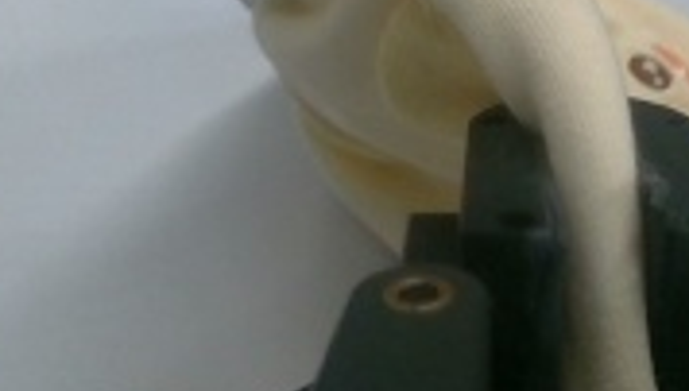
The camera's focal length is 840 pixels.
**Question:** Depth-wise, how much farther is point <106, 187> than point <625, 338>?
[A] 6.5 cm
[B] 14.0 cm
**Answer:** B

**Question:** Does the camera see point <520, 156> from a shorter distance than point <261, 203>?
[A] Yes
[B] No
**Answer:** A

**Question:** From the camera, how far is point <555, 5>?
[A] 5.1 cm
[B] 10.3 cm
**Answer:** B

